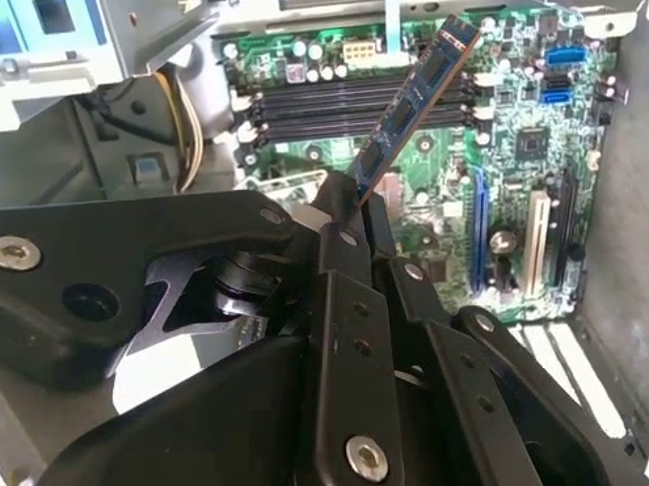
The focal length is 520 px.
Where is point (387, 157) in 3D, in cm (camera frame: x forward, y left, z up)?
(14.5, -1.8, 2.4)

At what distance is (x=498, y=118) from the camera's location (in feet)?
1.09

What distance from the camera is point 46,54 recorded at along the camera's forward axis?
0.17 m

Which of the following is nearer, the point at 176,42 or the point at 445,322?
the point at 445,322

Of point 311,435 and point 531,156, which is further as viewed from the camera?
point 531,156

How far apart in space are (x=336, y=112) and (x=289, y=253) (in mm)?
231

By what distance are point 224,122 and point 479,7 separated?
0.18 metres

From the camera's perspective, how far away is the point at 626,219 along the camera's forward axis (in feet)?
1.08

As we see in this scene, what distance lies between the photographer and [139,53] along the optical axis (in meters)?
0.20

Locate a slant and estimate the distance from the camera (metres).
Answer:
[418, 97], 0.139 metres

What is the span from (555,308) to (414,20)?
0.26 meters

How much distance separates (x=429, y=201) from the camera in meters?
0.37

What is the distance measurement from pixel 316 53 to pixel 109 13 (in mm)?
153

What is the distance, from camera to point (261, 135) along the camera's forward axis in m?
0.33

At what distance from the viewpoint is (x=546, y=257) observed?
0.38 meters

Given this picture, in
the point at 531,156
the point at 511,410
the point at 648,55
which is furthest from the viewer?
the point at 531,156

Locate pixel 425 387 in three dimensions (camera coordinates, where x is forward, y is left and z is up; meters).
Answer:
(0.089, -0.017, -0.024)

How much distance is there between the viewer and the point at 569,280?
401mm
